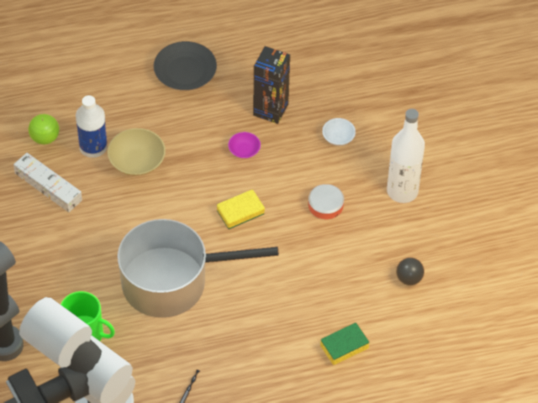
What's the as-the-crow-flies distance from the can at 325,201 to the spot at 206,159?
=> 0.33 m
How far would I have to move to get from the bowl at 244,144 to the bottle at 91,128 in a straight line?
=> 0.38 m
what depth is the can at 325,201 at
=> 4.52 m
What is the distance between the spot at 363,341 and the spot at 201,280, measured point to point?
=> 0.40 m
